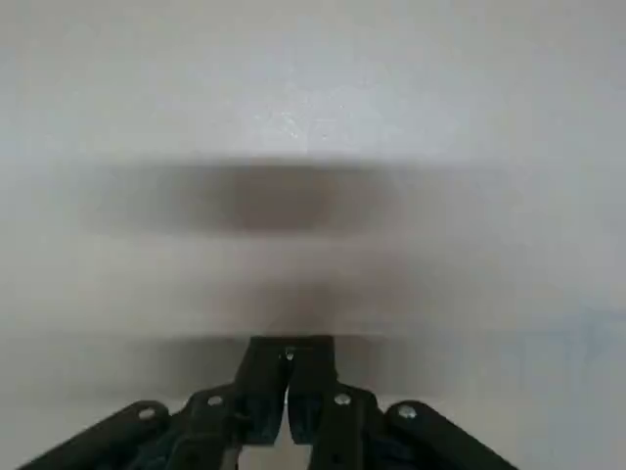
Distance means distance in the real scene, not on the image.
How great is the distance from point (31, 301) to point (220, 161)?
104 mm

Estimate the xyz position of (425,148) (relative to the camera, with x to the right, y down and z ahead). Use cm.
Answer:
(4.3, -3.6, 14.9)

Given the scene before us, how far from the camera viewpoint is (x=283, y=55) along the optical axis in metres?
0.141

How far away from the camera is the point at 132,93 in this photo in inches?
5.62

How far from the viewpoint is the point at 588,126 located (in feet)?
0.489

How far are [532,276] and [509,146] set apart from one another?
0.186ft

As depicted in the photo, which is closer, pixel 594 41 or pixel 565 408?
pixel 594 41

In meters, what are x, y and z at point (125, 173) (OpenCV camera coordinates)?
(-0.075, -0.026, 0.149)

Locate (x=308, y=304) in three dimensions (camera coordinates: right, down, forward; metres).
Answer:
(-0.003, 0.027, 0.159)

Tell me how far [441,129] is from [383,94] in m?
0.027

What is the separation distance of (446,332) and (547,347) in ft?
0.151

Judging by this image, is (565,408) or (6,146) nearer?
(6,146)

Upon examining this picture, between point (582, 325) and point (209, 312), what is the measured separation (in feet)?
0.530

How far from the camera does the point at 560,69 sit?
14.4 cm

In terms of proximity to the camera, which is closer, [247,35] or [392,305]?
[247,35]

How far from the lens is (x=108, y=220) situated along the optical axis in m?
0.154

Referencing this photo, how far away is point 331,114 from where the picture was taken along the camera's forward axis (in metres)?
0.145

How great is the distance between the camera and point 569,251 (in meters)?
0.161

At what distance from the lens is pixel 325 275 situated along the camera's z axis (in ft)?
0.517

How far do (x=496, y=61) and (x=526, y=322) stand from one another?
0.109 metres

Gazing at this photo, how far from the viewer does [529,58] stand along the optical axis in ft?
0.469
